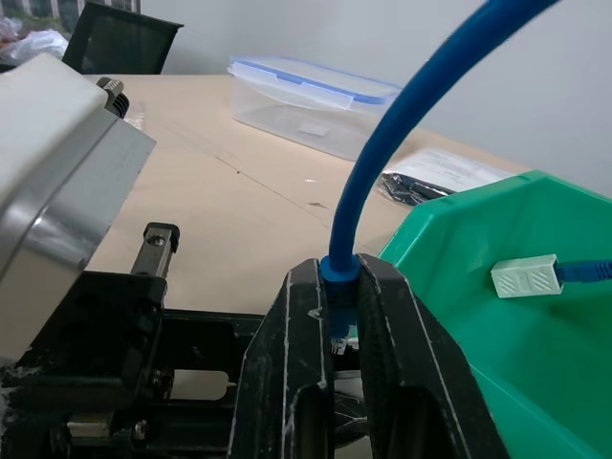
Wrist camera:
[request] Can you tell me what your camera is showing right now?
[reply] My black gripper fingers are holding a blue cable above a light wooden table, with a green bin on the right and a clear plastic box with a lid further back.
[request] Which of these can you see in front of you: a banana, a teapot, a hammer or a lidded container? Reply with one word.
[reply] Container
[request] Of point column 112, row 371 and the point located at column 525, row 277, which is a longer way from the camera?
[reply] The point located at column 525, row 277
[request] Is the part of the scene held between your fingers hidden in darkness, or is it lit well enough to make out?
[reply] Lit well enough
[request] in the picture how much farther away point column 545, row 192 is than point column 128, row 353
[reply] 5.3 inches
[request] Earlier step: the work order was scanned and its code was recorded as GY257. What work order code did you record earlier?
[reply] GY257
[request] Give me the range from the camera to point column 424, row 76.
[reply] 2.4 inches
